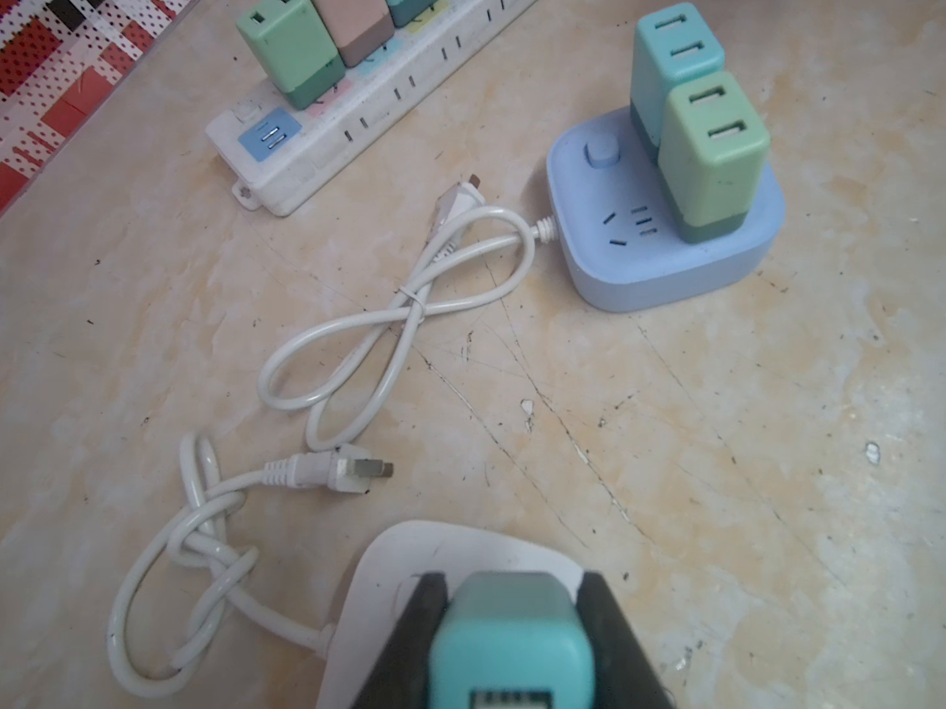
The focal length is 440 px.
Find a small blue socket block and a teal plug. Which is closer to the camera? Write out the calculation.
Small blue socket block: pixel (677, 52), depth: about 17.3 cm
Teal plug: pixel (509, 653), depth: about 6.9 cm
Compare the depths: 6.9 < 17.3
Answer: teal plug
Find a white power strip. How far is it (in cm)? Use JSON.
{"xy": [384, 87], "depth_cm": 27.9}
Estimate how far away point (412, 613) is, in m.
0.080
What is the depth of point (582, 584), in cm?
8.9
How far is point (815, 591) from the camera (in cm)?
16.2
